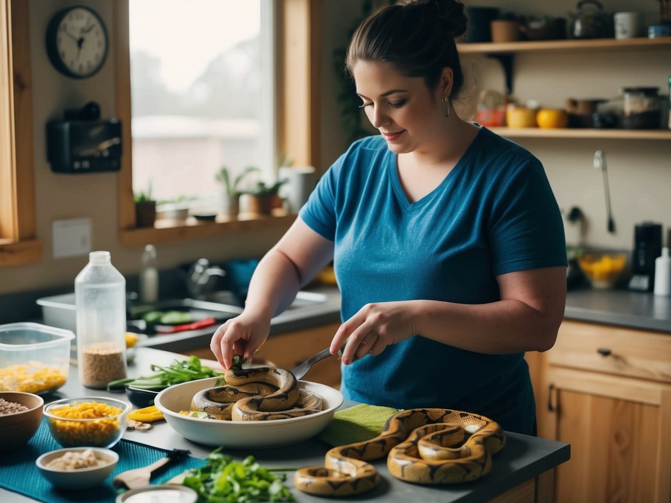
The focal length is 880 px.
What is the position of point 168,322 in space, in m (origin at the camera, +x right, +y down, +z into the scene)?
(-0.54, 0.23, 2.86)

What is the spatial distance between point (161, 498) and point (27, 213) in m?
1.69

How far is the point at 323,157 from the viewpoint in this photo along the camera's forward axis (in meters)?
4.01

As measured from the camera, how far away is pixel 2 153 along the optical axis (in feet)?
8.94

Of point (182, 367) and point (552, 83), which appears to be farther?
point (552, 83)

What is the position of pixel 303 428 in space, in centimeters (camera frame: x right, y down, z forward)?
(-6, 31, 153)

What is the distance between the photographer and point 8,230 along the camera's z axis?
2750 millimetres

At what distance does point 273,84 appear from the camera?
383 cm

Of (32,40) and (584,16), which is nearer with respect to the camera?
(32,40)

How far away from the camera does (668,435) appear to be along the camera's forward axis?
299cm

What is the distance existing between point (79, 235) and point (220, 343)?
1371 millimetres

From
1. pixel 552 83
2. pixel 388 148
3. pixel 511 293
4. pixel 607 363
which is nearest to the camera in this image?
pixel 511 293

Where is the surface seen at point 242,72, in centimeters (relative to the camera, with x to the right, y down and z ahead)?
(-39, -76, 374)

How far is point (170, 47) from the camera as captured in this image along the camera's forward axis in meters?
3.41

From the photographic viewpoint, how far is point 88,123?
283cm

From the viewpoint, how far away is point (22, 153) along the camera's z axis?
8.91 ft

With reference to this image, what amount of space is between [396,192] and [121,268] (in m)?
1.50

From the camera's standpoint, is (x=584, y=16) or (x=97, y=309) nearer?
(x=97, y=309)

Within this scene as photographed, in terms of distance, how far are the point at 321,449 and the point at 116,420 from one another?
0.36 m

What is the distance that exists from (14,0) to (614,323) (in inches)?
87.4

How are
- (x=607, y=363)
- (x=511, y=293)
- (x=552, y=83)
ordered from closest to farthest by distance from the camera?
(x=511, y=293), (x=607, y=363), (x=552, y=83)

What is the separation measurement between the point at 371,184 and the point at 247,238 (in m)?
1.71

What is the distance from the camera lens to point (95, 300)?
2.00 m
